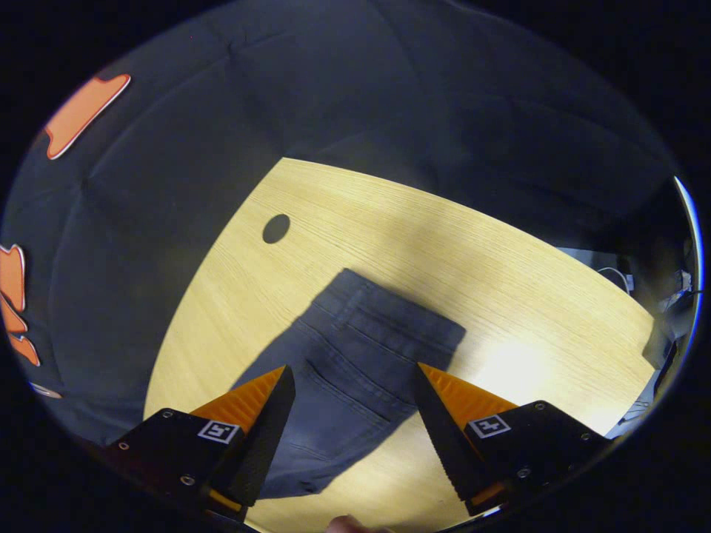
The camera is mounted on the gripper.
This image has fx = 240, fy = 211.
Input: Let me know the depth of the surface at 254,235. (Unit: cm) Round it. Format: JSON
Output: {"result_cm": 36}
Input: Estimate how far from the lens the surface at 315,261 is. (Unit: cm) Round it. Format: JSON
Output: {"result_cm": 30}
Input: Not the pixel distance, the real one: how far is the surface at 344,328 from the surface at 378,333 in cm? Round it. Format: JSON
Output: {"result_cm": 4}
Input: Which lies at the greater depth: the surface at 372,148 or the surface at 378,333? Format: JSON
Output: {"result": "surface at 372,148"}
